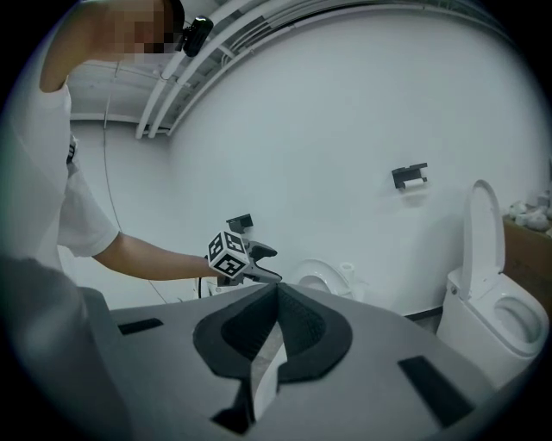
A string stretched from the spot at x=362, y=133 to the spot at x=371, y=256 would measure 28.4 inches.
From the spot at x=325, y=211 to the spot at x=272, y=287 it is 28.8 inches.
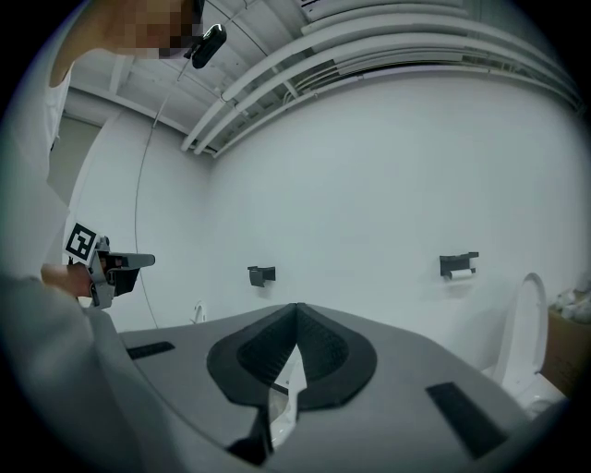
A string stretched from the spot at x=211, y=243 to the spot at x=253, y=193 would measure 31.1 inches.
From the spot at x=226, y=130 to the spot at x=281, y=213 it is 69.5 inches.
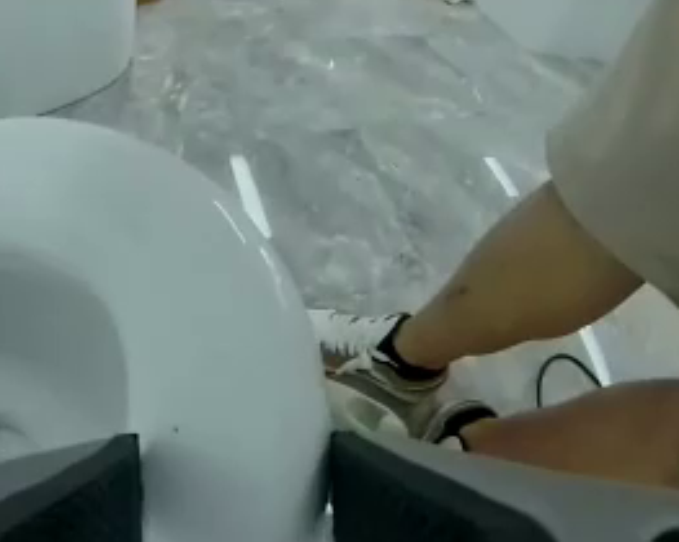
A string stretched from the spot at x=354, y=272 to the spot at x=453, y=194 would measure 12.4 inches.
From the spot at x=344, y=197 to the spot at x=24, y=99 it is 32.5 inches.
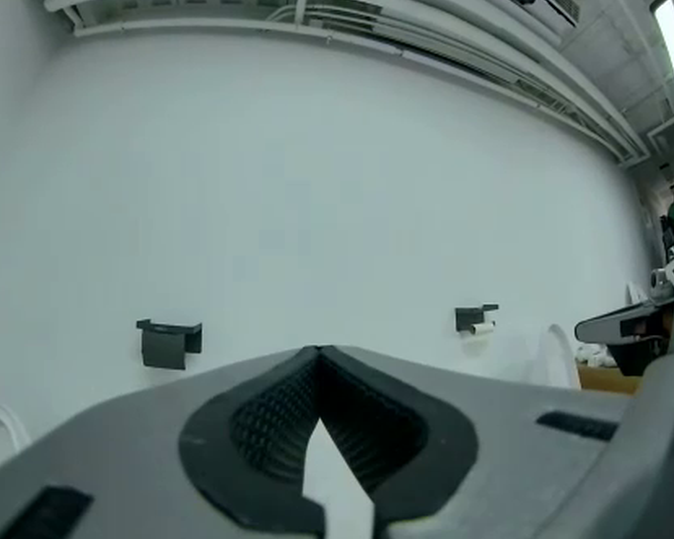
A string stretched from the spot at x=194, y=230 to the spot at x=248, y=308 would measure 13.1 inches.
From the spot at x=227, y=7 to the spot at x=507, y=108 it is 83.0 inches.
